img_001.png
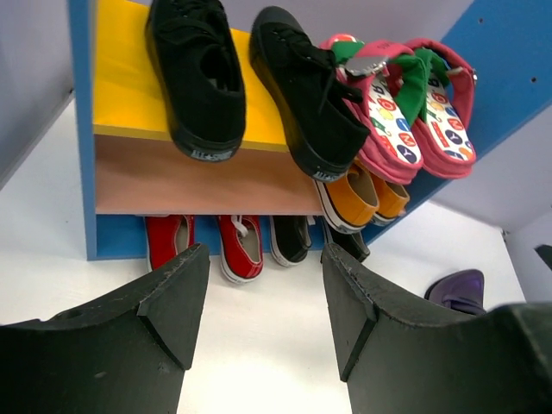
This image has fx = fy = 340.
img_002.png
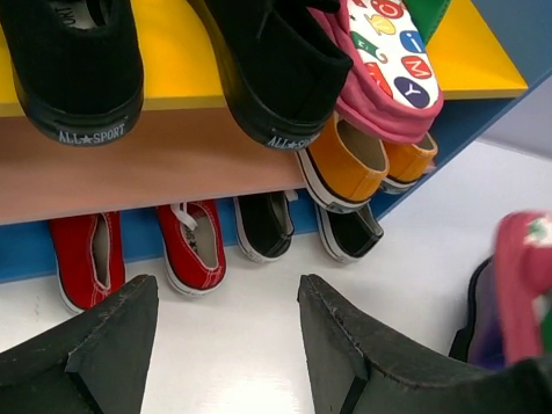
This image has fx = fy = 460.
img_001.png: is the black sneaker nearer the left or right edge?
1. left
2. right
1.
